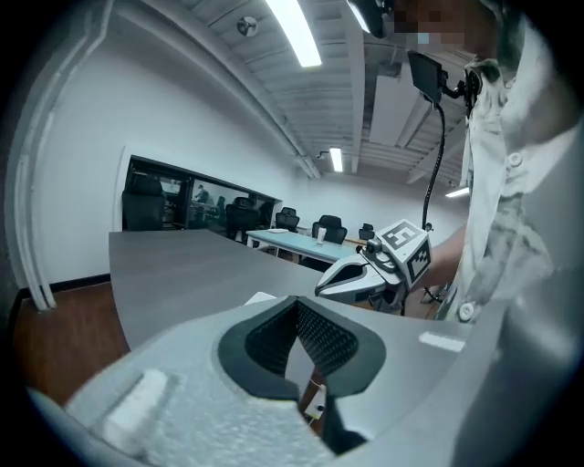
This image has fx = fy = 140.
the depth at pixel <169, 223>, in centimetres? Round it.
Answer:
149 centimetres.
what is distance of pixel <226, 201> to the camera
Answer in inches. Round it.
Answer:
89 inches.
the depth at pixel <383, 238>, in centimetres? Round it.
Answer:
21 centimetres.
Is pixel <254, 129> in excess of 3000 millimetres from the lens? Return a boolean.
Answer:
False
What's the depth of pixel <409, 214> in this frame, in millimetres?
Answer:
3047 millimetres.
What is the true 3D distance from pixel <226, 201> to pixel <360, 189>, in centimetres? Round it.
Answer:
336 centimetres.
